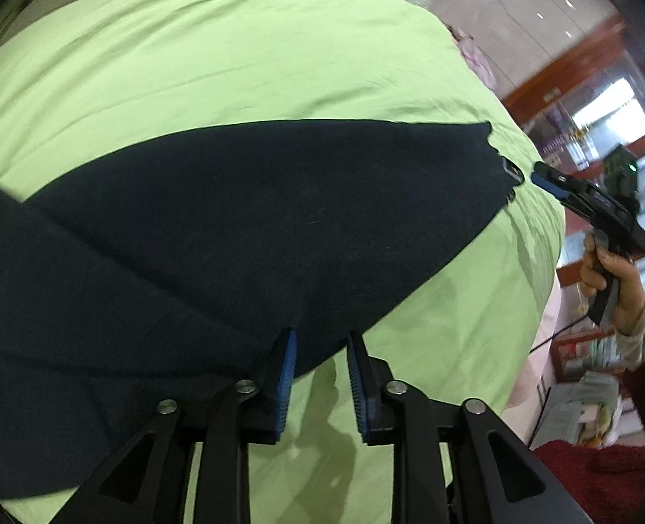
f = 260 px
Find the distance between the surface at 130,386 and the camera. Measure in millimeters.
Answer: 97 mm
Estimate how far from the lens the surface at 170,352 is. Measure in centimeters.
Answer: 11 cm
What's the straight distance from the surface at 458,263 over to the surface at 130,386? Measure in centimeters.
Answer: 26 cm
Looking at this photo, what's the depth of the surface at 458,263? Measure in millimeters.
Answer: 216 mm
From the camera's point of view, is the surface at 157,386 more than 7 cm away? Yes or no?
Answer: yes
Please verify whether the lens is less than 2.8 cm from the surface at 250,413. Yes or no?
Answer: no
